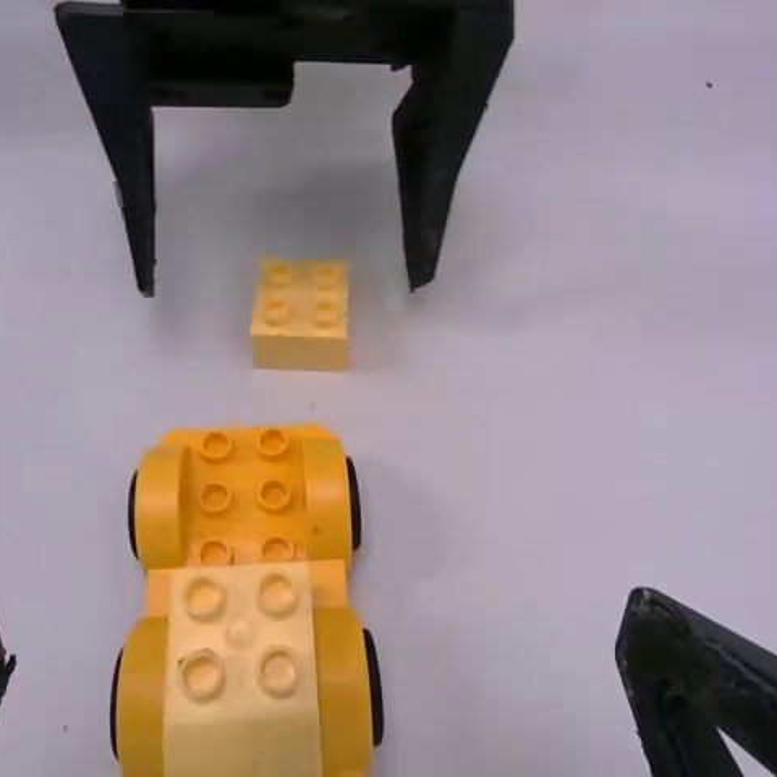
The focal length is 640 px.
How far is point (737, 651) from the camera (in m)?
0.071
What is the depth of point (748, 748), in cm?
6.8
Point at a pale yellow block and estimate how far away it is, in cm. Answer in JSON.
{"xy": [298, 324], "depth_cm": 20.8}
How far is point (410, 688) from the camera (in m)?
0.166
